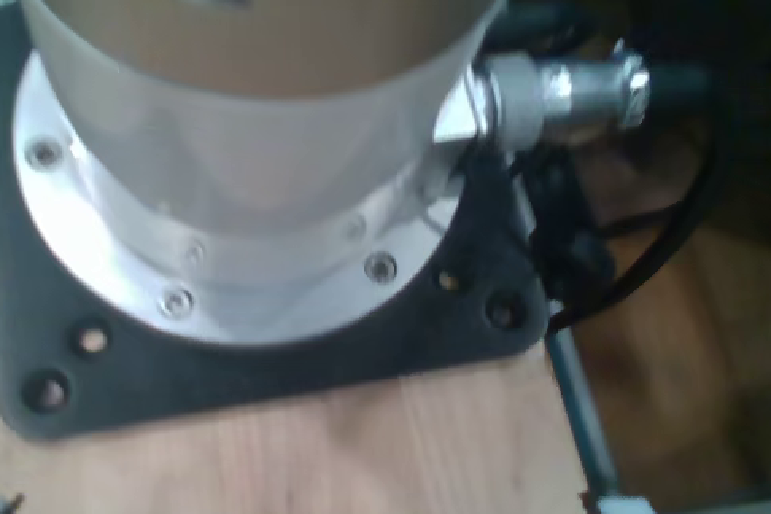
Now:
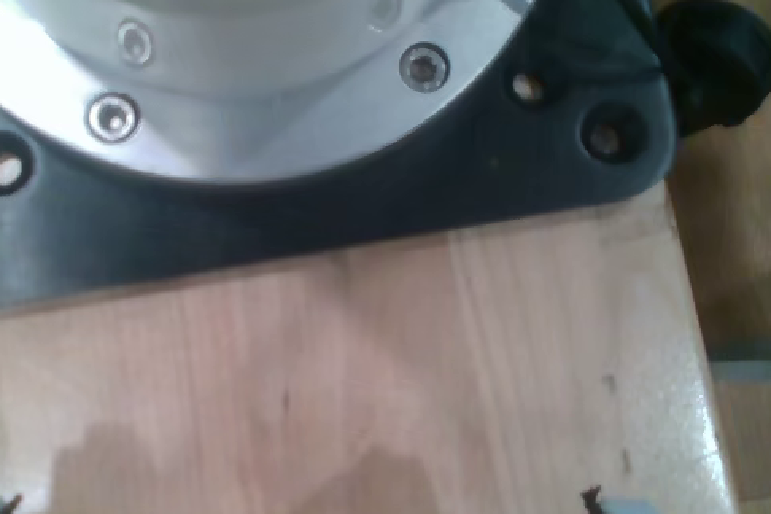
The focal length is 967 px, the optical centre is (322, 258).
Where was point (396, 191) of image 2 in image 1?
[363, 350]
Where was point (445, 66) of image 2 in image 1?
[394, 267]
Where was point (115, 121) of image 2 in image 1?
[175, 306]
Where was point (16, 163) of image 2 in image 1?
[102, 336]
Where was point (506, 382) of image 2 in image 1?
[443, 484]
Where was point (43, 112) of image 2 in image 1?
[128, 298]
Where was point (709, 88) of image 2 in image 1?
[568, 281]
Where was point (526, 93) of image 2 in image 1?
[448, 284]
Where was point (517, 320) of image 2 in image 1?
[449, 440]
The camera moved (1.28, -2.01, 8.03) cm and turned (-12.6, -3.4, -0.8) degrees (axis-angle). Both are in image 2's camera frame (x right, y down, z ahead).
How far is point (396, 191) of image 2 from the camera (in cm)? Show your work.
Same point in image 1: (363, 350)
Lens distortion: small
With the camera's turn undone = (363, 350) rotated by (12.6, 3.4, 0.8) degrees = (421, 137)
Disparity in y = 137 − 191 = -54 px
Pixels from centre = 137 − 258 = -121 px
Depth = (focal length × move down − pixels from centre × move ahead) / disparity = (967 × (-2.01) − (-121) × 8.03) / (-54) = (-1943.67 − (-971.63)) / (-54) = -972.04 / (-54) = 18.0 cm
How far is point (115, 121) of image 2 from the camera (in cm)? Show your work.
Same point in image 1: (175, 306)
Lens distortion: small
With the camera's turn undone = (175, 306) rotated by (12.6, 3.4, 0.8) degrees = (233, 90)
Disparity in x = 233 − 115 = 118 px
Pixels from centre = 233 − 322 = -89 px
Depth = (focal length × move right − pixels from centre × move ahead) / disparity = (967 × 1.28 − (-89) × 8.03) / 118 = (1237.76 − (-714.67)) / 118 = 1952.43 / 118 = 16.5 cm
